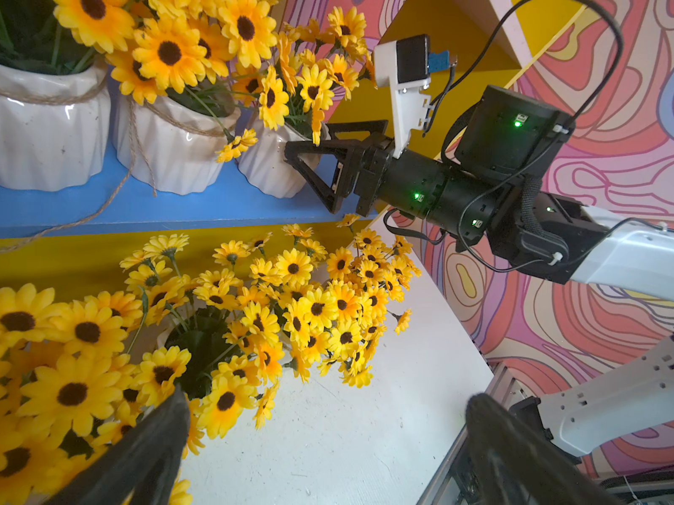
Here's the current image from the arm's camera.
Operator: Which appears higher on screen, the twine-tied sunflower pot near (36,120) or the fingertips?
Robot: the twine-tied sunflower pot near (36,120)
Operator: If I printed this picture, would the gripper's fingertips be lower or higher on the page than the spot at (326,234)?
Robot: lower
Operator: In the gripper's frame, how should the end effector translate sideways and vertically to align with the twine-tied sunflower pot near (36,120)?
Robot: left 165 mm, up 77 mm
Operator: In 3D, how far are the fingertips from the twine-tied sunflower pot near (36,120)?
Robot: approx. 214 mm
